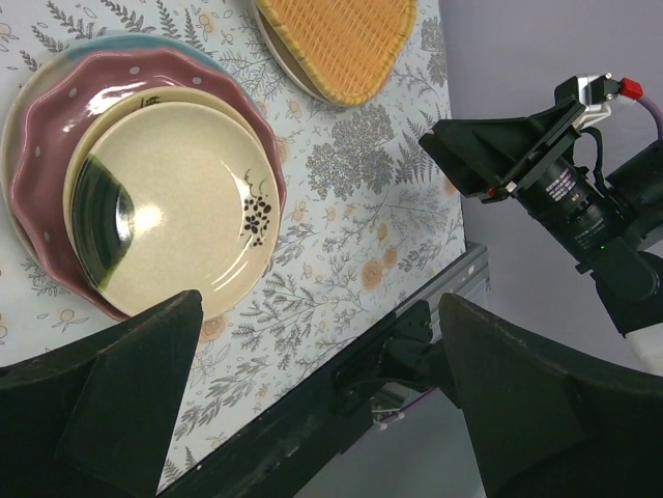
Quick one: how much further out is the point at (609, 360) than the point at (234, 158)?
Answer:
33.7 centimetres
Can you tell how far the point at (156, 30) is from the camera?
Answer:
30.3 centimetres
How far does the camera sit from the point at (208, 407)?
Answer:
37.0 centimetres
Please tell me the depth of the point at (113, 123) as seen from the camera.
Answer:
23.5 centimetres
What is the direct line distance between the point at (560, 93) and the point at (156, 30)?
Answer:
36.5 centimetres
